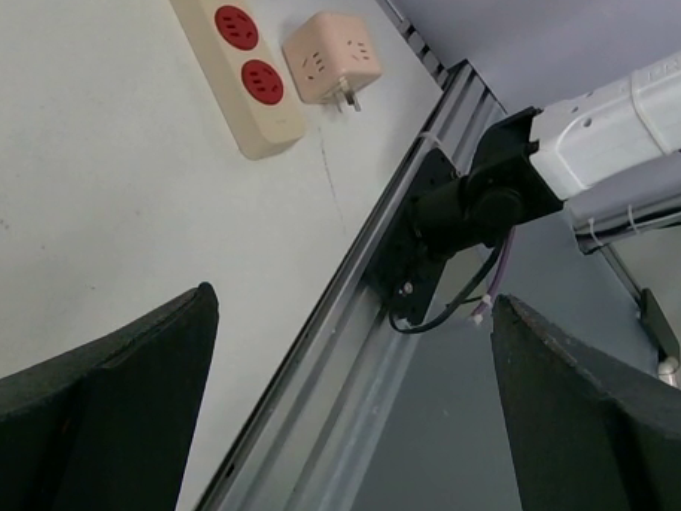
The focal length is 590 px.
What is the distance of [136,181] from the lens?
1.233 ft

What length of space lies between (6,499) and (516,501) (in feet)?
1.794

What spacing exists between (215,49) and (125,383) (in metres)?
0.370

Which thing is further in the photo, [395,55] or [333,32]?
[395,55]

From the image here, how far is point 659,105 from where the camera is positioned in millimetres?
355

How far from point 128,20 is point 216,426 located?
0.922 feet

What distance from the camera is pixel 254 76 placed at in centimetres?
43.0

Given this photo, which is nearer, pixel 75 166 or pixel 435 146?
pixel 75 166

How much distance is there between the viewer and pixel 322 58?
0.472 m

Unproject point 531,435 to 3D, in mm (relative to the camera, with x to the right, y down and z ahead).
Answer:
(37, 35, 111)

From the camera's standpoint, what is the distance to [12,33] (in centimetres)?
34.9

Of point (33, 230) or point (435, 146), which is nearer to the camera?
point (33, 230)

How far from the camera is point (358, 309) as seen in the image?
1.555 ft

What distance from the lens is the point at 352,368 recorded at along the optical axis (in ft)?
1.481

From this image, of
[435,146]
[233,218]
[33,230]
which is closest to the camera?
[33,230]

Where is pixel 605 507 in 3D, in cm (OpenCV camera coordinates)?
(3.5, 3.3, 7.6)

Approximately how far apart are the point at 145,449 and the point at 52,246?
0.846ft

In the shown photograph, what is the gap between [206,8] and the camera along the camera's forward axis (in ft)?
1.379

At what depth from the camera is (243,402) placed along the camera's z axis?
0.382 meters

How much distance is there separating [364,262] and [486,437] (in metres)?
0.201

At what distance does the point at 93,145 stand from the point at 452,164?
36.7 centimetres

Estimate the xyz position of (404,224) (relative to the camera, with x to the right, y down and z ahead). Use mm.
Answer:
(58, -28, 522)

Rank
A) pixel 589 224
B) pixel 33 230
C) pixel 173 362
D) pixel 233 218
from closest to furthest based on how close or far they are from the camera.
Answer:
1. pixel 173 362
2. pixel 33 230
3. pixel 233 218
4. pixel 589 224
